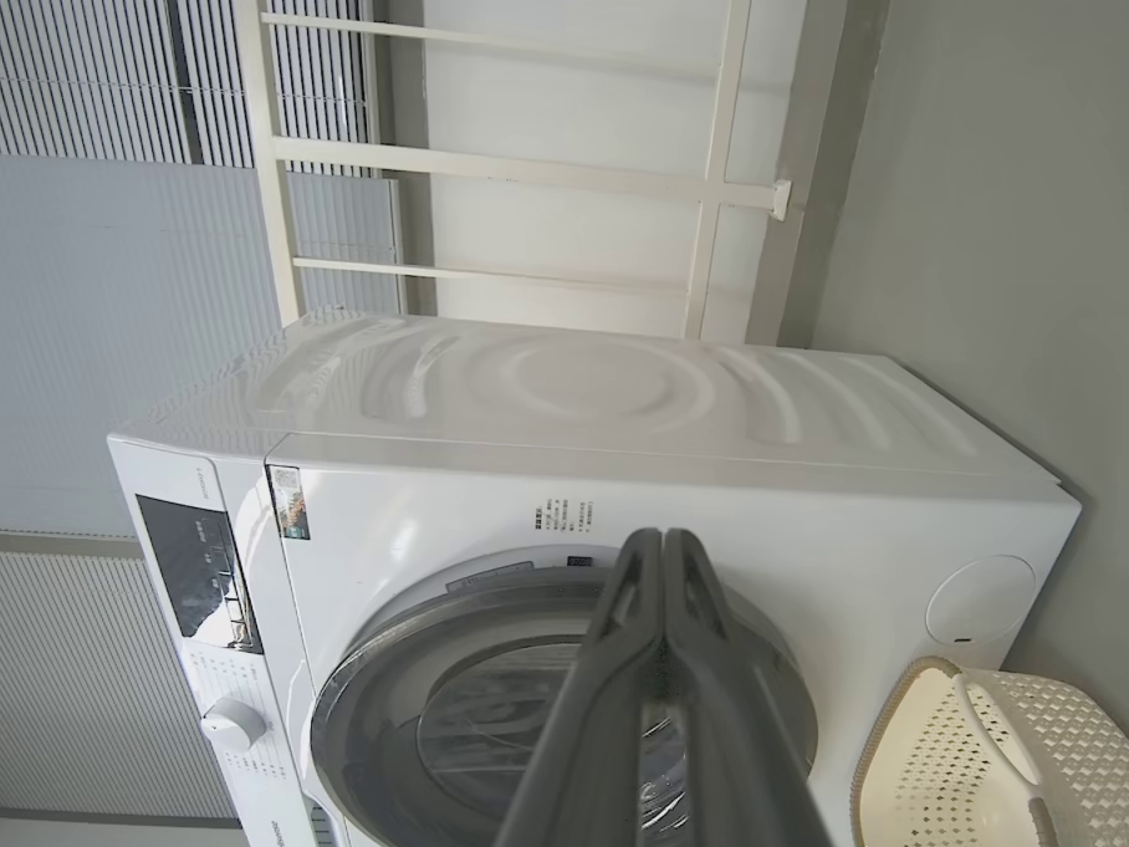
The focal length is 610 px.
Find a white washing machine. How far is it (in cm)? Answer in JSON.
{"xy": [393, 489], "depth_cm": 45.2}
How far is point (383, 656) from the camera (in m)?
0.473
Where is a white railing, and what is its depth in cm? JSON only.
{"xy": [709, 190], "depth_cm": 105.4}
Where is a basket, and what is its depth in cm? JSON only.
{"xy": [1062, 819], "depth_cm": 38.3}
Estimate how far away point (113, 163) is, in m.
1.123
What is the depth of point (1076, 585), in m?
0.529
